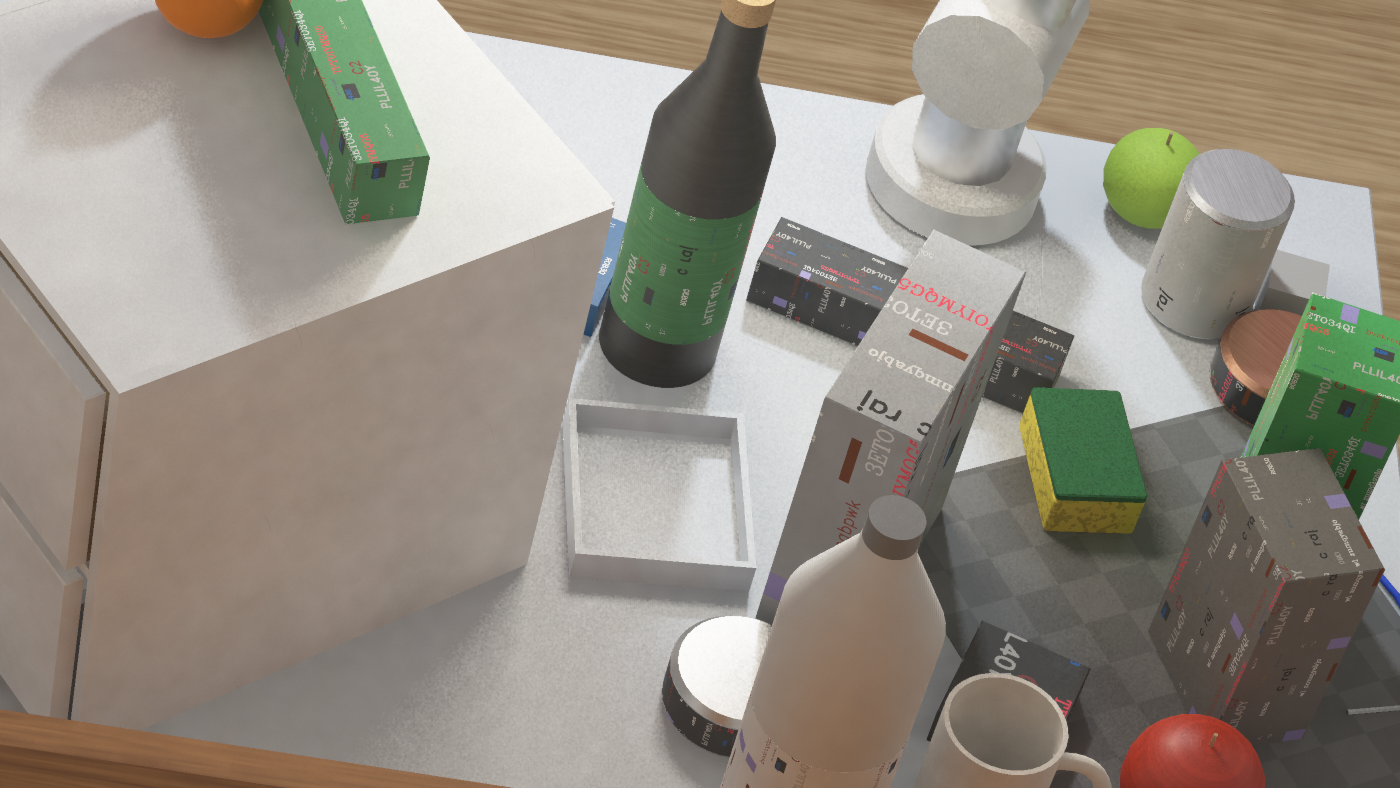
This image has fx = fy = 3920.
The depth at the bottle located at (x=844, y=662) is seven feet.
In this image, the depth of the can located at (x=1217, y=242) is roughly eight feet.
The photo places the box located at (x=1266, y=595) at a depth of seven feet.
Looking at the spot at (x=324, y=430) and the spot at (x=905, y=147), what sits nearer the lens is the spot at (x=324, y=430).
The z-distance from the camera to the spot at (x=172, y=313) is seven feet.
